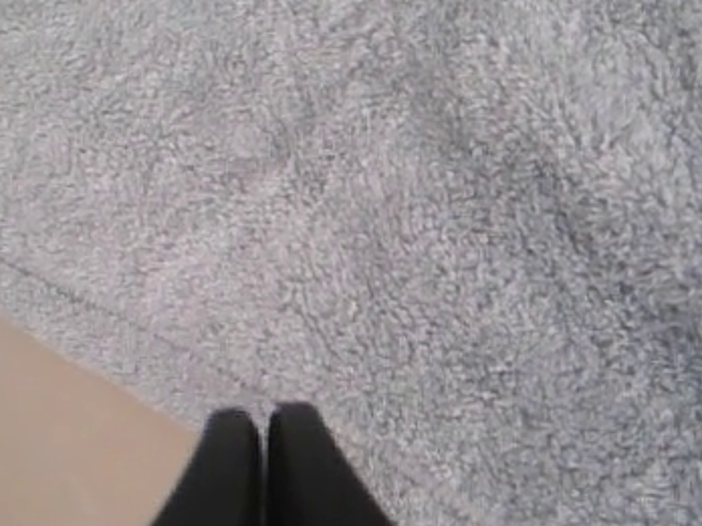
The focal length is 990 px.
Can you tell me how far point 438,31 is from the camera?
0.180m

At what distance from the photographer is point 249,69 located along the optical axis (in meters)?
0.201

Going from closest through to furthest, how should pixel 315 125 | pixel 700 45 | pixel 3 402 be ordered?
pixel 700 45 → pixel 315 125 → pixel 3 402

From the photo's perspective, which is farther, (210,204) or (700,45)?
(210,204)

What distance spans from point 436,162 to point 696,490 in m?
0.067

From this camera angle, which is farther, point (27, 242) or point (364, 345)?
point (27, 242)

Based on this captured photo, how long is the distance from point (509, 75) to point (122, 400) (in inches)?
4.37

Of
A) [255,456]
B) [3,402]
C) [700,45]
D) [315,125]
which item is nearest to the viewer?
[255,456]

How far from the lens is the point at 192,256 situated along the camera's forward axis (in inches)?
8.16

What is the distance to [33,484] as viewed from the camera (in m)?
0.235

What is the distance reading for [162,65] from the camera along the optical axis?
212 millimetres

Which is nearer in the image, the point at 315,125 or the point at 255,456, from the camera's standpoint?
the point at 255,456

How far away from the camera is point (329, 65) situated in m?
0.192

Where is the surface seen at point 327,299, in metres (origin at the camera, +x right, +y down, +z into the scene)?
(-0.004, 0.007, 0.191)

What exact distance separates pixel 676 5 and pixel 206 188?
0.096m

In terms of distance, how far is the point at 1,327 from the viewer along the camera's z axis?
0.240m

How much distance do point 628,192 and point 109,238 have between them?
0.368ft

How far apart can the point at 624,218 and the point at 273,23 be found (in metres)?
0.080

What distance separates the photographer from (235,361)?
0.662 feet

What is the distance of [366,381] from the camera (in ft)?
0.613

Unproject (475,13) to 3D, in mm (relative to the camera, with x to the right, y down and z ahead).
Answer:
(22, -44, 176)

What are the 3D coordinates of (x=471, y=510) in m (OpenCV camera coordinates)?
(0.020, 0.043, 0.177)

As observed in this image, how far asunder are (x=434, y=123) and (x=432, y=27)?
18mm
